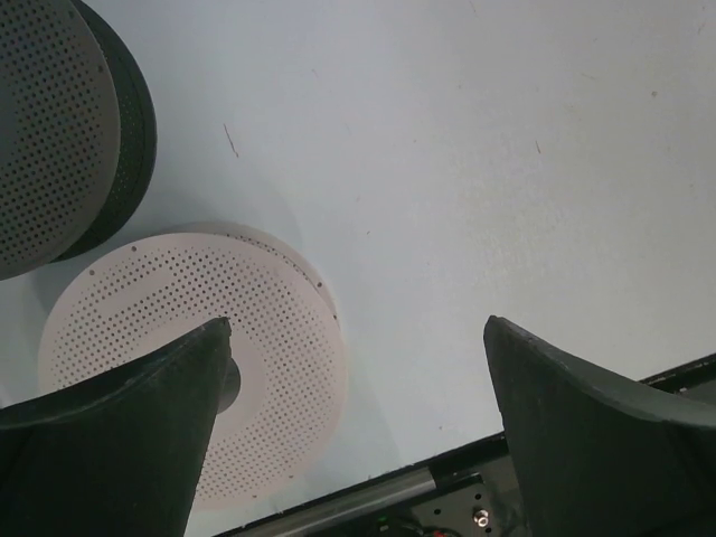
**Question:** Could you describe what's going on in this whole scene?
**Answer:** A camera looks down on a scuffed, pale surface with two round, perforated objects on the left, one dark and one whitish. Two dark gripper fingers reach in from the bottom corners, and the one on the left partly covers the whitish object. Beyond the dark edge at the bottom, a bit of hardware with a shiny screw is visible, while the rest of the surface is mostly empty.

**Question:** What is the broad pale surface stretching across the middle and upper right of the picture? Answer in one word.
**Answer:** Table

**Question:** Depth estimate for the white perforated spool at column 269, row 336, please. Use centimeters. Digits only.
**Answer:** 28.5

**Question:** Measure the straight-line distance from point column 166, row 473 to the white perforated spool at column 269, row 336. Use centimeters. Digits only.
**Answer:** 18.6

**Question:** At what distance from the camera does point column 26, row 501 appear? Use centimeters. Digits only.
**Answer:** 6.1

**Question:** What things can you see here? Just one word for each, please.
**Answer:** Spools, tabletop, gripper, screw

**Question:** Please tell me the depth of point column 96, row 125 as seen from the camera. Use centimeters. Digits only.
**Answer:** 25.0

